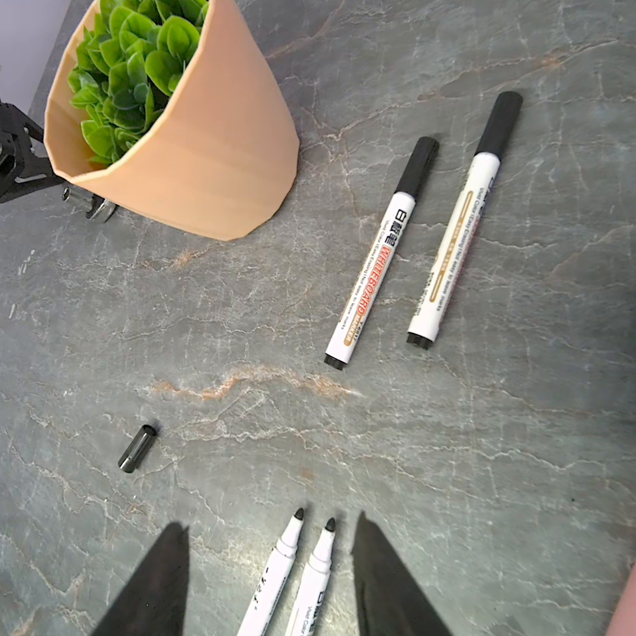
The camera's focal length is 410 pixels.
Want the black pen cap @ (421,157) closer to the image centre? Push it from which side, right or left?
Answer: right
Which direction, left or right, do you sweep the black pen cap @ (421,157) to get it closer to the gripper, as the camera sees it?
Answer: left
